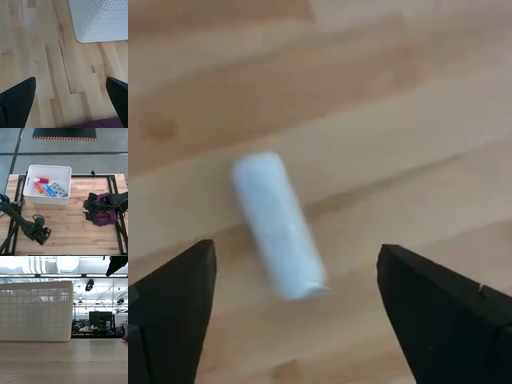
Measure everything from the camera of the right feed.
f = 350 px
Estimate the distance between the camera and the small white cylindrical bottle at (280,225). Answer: 18.5cm
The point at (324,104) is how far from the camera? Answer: 20.4cm
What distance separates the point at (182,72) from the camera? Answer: 18.3cm
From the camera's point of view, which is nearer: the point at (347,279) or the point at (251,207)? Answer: the point at (251,207)
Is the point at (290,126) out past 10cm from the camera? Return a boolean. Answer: true
